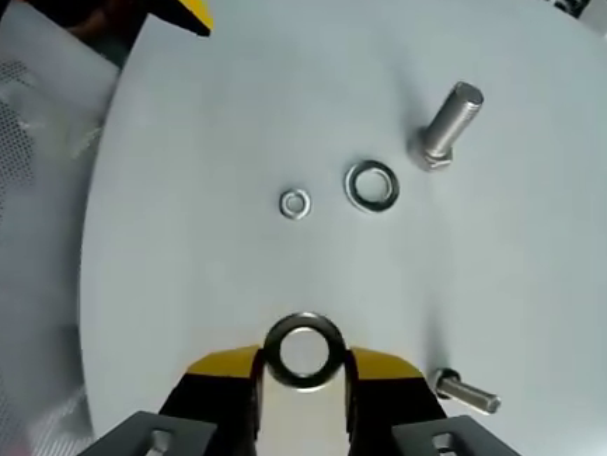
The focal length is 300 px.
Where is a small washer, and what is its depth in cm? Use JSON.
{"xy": [366, 166], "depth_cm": 18.3}
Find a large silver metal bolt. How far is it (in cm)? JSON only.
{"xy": [431, 145], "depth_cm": 16.6}
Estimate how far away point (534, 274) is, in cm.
15.8
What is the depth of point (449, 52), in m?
0.22
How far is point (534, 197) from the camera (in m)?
0.17
